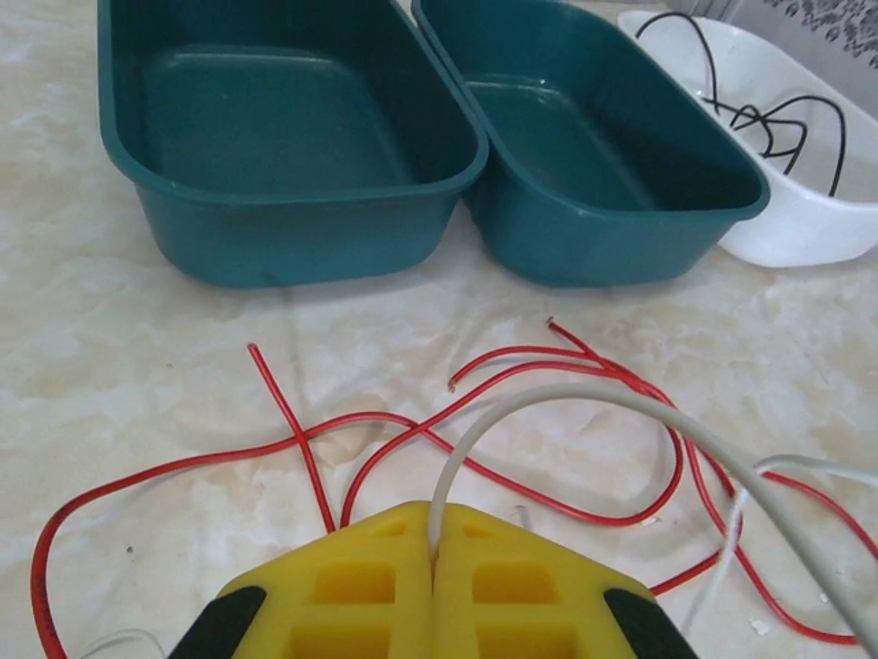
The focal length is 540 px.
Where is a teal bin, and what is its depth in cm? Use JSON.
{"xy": [297, 143], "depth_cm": 32.8}
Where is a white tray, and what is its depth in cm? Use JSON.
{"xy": [810, 227], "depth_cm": 31.7}
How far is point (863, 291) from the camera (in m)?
0.37
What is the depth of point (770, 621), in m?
0.21
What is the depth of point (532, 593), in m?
0.07
